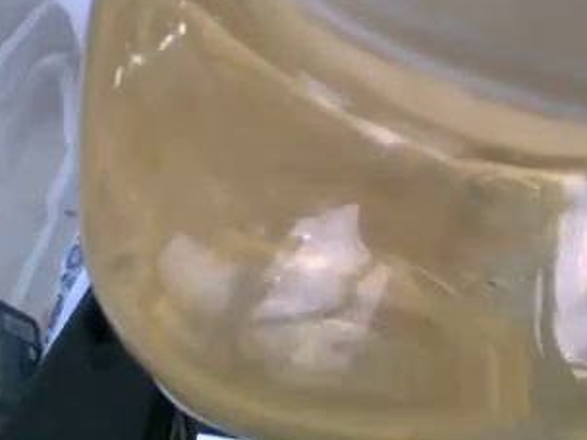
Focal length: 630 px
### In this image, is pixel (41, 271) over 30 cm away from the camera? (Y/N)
Y

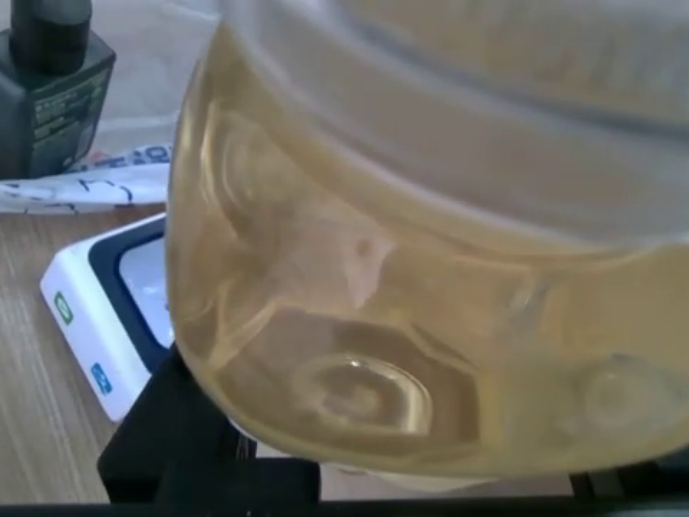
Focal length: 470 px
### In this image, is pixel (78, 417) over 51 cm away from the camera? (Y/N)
N

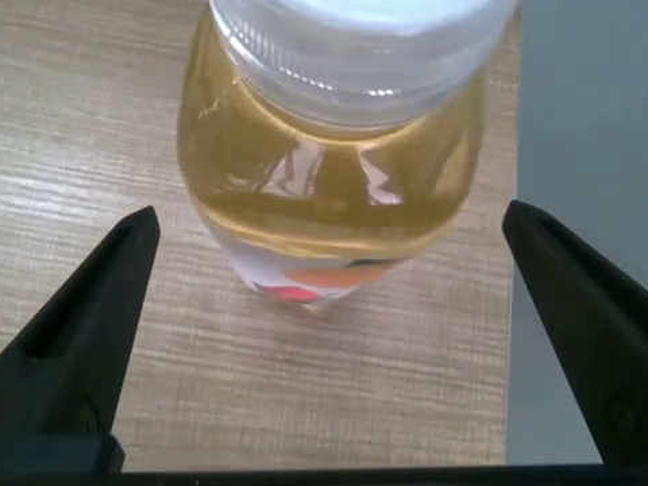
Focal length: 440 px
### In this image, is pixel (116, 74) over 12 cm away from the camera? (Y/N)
Y

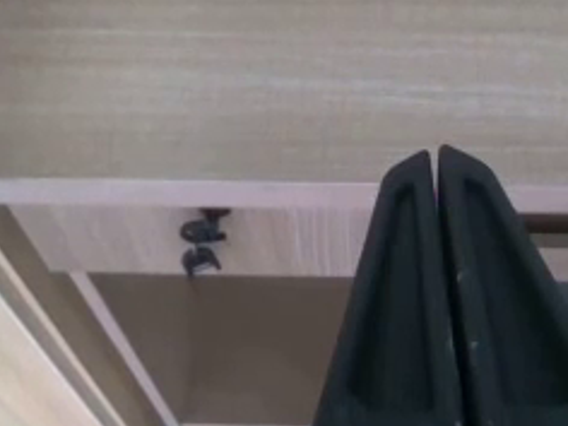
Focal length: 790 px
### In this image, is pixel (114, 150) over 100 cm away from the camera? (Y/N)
N

